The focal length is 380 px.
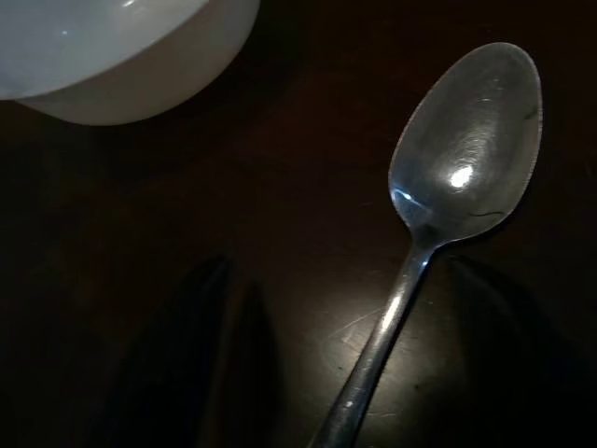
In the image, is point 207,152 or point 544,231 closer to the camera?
point 544,231

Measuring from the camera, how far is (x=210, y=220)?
0.445 feet

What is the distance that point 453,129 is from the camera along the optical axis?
11.4 cm

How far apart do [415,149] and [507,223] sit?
3.4 cm

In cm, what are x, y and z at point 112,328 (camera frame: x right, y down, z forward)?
(-6.3, 3.6, 12.9)

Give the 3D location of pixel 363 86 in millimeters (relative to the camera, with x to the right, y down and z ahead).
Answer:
(24, -49, 141)

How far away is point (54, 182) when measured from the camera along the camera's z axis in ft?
0.53

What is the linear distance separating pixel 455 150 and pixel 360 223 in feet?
0.12

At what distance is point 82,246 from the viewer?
5.72 inches

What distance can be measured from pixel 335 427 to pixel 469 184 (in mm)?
76

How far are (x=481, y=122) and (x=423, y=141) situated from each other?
0.055 ft

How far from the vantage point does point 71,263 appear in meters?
0.14

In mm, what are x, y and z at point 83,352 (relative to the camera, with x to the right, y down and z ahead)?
(-72, 44, 128)

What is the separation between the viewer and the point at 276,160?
13.8 cm

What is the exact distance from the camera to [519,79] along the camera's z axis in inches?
4.29

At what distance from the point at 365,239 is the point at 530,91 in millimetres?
62

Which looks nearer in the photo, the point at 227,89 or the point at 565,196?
the point at 565,196

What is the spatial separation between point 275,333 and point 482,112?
0.09m

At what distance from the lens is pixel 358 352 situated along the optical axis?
0.11 meters

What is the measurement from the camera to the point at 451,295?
0.352 feet
